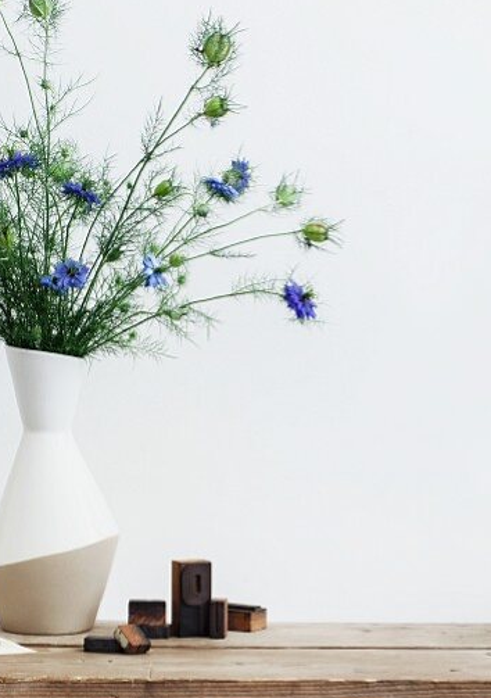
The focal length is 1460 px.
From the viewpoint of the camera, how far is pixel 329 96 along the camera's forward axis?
2.10m

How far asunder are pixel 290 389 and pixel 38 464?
0.44 meters

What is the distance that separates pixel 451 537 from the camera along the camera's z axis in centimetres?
205

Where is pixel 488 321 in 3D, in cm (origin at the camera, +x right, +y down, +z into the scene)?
(35, -4, 208)

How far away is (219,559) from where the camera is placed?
2.04 metres

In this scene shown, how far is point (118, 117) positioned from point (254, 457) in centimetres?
51

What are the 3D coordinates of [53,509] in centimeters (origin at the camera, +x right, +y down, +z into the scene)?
(-23, 19, 175)

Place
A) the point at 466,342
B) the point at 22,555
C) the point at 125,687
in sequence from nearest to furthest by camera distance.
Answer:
the point at 125,687 → the point at 22,555 → the point at 466,342

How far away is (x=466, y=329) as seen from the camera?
2080 millimetres

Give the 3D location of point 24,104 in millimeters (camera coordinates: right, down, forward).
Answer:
(-303, -333, 2089)

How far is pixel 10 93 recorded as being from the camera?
82.3 inches

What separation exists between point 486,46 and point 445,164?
18 cm

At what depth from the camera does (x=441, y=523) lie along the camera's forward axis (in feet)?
6.74

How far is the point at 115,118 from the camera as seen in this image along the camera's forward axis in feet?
6.85

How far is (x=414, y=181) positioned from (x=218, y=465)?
1.60ft

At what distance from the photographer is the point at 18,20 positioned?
2.09 meters

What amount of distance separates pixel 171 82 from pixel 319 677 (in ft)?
3.18

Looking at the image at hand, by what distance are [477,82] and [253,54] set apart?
32cm

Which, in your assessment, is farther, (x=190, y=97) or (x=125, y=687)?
(x=190, y=97)

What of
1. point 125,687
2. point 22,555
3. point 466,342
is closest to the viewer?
point 125,687

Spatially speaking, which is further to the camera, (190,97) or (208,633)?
(190,97)

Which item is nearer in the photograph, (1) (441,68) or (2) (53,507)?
(2) (53,507)

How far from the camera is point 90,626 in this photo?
5.89ft
